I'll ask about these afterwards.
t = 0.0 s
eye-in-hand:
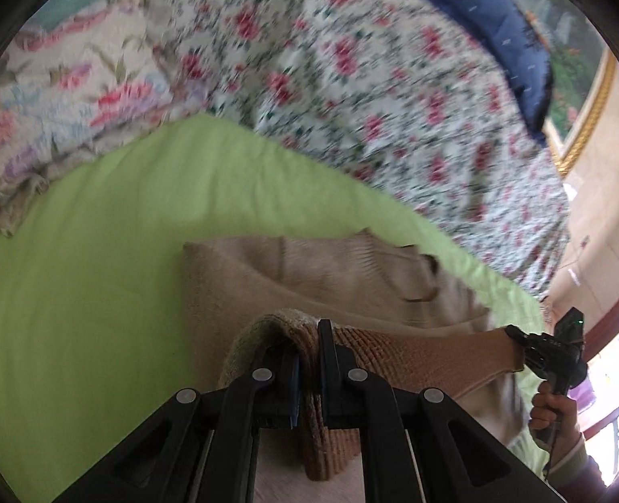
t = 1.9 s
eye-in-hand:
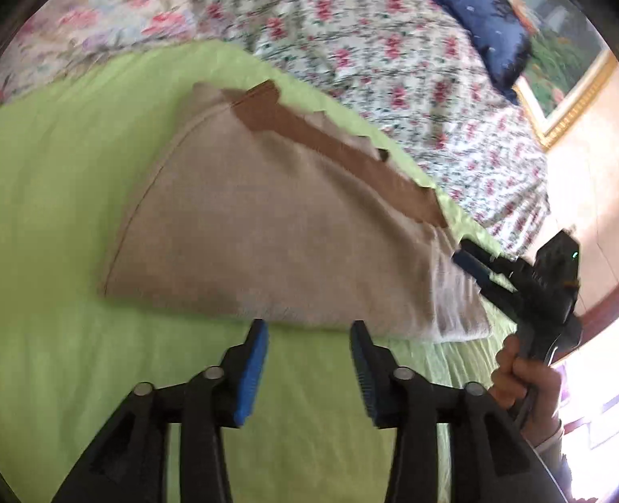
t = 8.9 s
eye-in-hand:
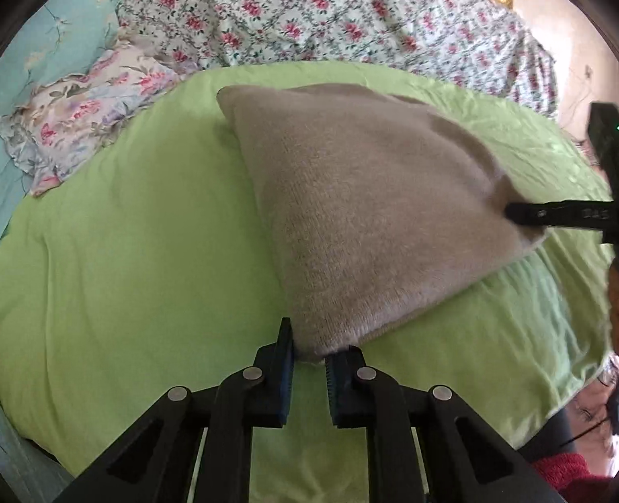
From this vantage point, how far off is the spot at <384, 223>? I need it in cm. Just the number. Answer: 12
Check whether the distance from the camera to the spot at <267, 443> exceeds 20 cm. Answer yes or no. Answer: no
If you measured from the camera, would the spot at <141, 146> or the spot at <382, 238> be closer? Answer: spot at <382, 238>
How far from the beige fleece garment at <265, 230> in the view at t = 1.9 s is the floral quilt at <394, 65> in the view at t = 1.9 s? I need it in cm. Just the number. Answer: 45
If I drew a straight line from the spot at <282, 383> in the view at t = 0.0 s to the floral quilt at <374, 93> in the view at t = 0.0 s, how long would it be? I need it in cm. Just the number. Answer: 34
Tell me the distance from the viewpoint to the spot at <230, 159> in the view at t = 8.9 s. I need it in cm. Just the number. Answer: 24
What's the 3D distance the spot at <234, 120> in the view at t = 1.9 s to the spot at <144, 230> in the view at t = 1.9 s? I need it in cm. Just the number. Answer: 15
